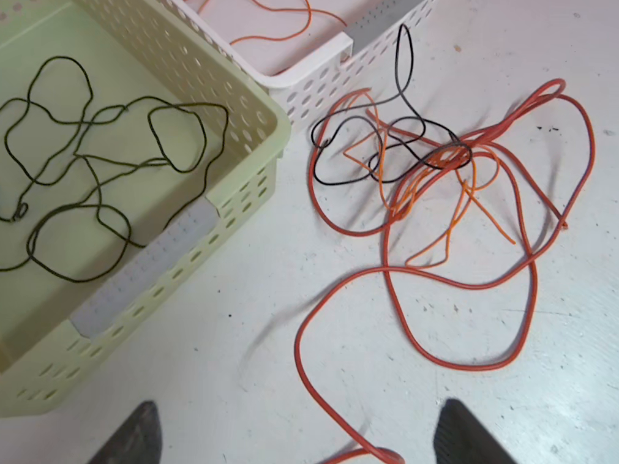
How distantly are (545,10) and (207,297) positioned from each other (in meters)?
0.390

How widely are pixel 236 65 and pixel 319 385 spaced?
190 mm

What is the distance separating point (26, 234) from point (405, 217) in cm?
26.6

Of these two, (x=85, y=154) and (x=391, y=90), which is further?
(x=391, y=90)

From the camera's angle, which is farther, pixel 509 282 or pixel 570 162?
pixel 570 162

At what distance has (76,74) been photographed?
32.9 cm

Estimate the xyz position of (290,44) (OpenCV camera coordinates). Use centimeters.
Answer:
(-1.7, -15.6, 35.0)

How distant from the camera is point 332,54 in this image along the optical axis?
9.60 inches

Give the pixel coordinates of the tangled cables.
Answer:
[446, 154]

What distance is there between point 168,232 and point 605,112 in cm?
35.6

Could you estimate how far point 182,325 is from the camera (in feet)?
0.879

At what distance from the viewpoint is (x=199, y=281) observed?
0.278 meters

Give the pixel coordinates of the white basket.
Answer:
[313, 93]

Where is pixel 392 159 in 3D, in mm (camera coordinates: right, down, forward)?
(64, -54, 316)

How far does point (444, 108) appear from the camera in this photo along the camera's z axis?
335mm

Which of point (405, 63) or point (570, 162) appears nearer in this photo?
point (570, 162)

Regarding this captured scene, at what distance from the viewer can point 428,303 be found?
0.280m

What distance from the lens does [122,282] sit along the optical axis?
192 millimetres

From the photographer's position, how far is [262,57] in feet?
1.126
